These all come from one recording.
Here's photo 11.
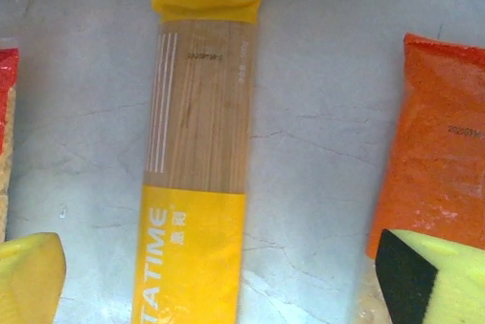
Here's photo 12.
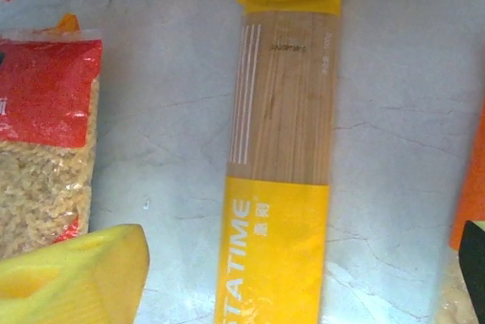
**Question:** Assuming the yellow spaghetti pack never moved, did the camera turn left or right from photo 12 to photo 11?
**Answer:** Right

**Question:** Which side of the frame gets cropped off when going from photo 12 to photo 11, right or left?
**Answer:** Left

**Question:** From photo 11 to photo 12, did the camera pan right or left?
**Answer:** Left

